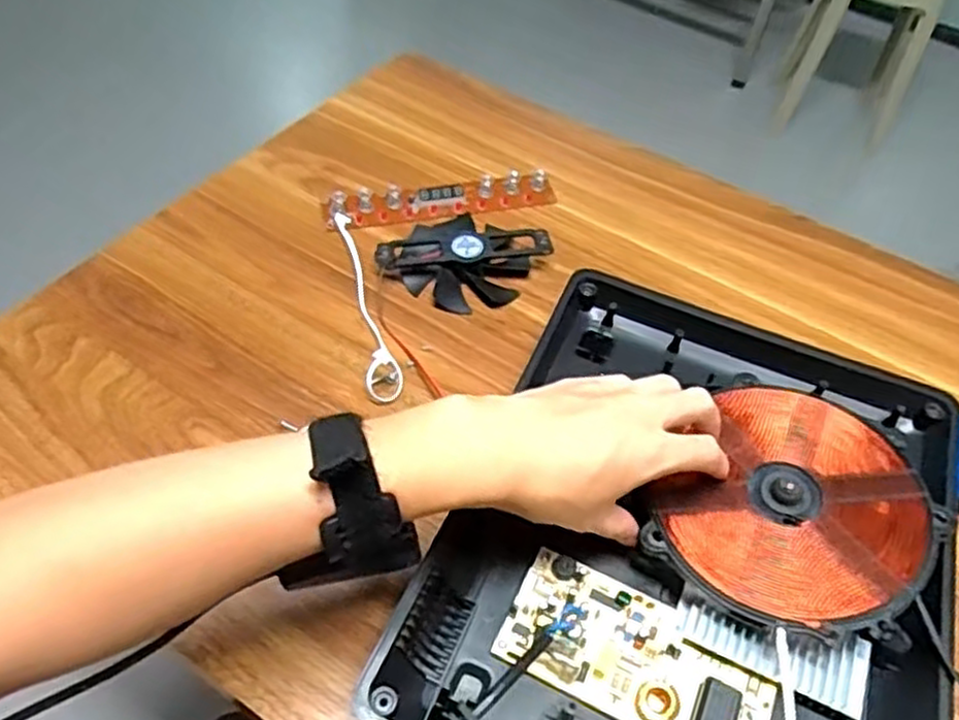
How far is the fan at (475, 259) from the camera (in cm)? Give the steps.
Edges: (380, 274), (549, 234)
Actual size: about 14.1 cm
Size in pixels = sqrt((549 - 380)^2 + (274 - 234)^2) = 174 px
Focal length: about 760 px
Distance from the camera = focal length * actual size / size in pixels = 760 * 14.1 / 174 = 61.6 cm
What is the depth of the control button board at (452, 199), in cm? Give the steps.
Edges: (322, 213), (552, 187)
Actual size: about 20.4 cm
Size in pixels = sqrt((552 - 322)^2 + (213 - 187)^2) = 231 px
Distance from the camera = focal length * actual size / size in pixels = 760 * 20.4 / 231 = 67.1 cm
